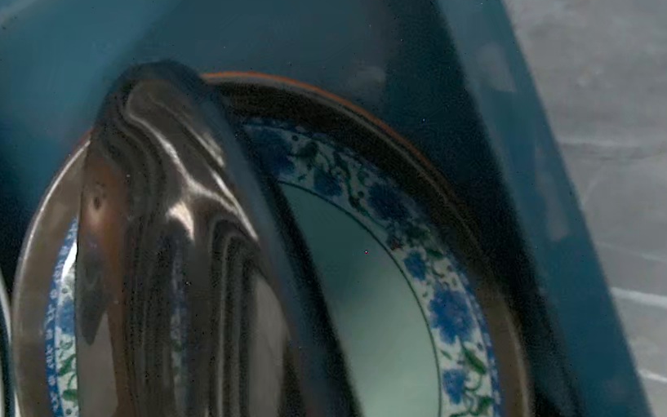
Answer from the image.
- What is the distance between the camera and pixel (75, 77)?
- 6.9 in.
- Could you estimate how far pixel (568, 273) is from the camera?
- 2.9 in.
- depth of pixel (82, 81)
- 6.9 in.
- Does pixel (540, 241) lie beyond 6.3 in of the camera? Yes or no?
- No.
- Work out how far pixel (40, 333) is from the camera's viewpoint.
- 6.5 in.
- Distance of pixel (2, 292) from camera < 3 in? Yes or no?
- No.
